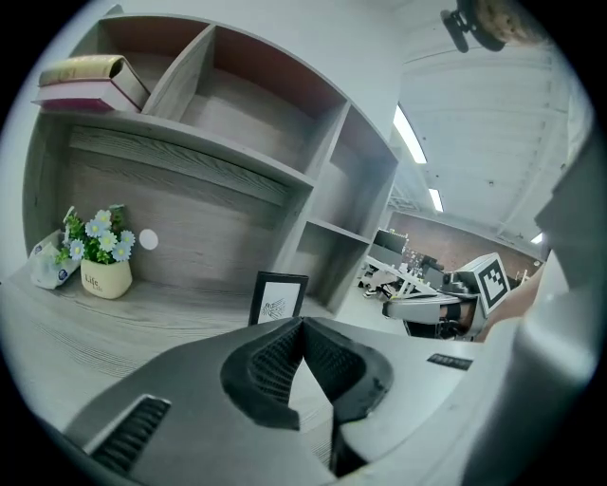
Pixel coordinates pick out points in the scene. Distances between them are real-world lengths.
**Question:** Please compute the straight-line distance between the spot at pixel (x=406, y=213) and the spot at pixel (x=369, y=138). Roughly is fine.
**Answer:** I'd say 217 inches.

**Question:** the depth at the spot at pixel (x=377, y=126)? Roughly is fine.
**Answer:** Somewhere near 18 inches.

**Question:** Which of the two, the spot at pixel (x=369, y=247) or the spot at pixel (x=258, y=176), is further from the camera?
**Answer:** The spot at pixel (x=369, y=247) lies farther out.

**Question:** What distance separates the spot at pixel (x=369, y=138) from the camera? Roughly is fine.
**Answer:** It's 13 inches away.

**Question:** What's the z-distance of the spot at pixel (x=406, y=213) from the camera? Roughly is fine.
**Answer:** The depth is 177 inches.

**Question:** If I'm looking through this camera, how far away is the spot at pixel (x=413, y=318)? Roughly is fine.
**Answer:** Its depth is about 6 inches.

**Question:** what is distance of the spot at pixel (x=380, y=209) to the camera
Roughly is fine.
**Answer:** 16 inches from the camera.

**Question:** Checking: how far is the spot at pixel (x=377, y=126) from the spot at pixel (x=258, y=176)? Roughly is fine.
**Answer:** approx 22 inches

